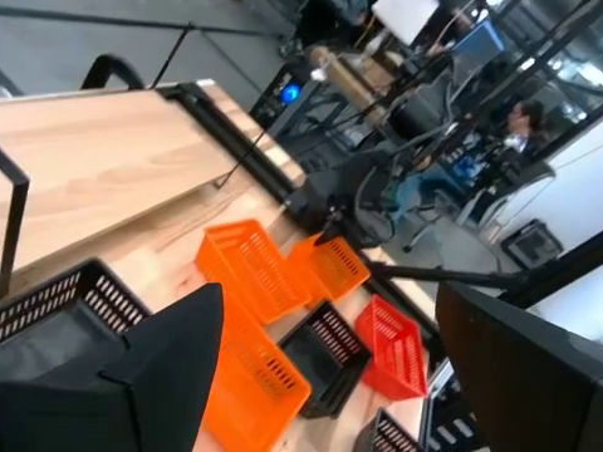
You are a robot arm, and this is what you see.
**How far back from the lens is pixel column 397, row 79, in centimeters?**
It's about 226.7 cm away.

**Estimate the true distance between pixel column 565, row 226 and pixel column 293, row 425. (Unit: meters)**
My estimate is 4.329 m.

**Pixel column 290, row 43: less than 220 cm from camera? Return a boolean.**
false

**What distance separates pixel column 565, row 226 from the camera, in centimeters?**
397.4 cm or so.

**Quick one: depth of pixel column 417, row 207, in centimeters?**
It's about 361.5 cm away.

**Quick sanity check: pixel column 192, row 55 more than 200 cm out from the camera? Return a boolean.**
true

